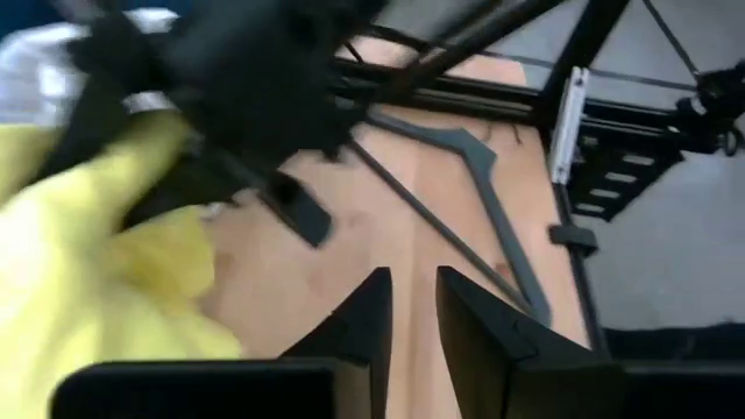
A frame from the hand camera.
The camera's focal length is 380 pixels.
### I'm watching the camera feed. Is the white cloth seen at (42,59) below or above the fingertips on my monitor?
above

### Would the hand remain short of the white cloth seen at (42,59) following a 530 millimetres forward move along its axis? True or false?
false

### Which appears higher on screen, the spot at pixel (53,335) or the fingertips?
the fingertips

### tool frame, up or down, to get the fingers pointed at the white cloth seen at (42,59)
up

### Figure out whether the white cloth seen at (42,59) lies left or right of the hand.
left

